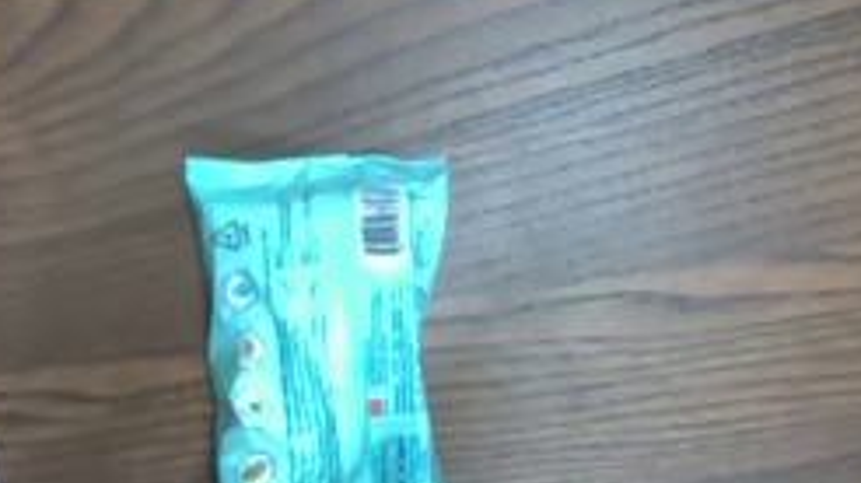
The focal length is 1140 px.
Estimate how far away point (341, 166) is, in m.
0.381
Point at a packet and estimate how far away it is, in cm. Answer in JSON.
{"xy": [323, 229], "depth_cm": 36.7}
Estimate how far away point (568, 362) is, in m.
0.391
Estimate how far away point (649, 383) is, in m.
0.395
